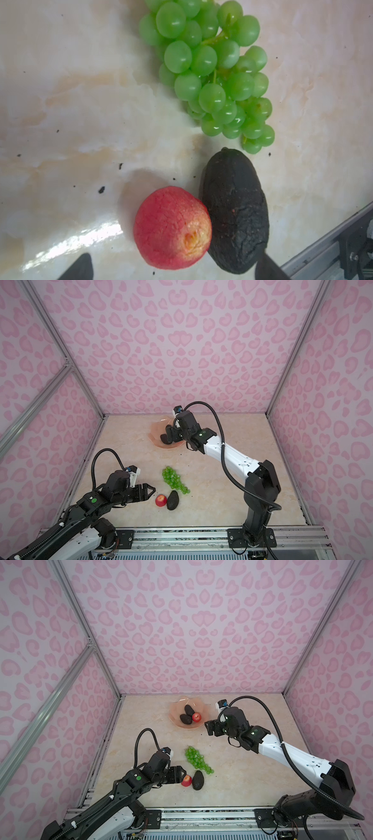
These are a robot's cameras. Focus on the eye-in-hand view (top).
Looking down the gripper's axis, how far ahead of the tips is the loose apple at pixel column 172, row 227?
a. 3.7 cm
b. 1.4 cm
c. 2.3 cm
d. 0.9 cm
a
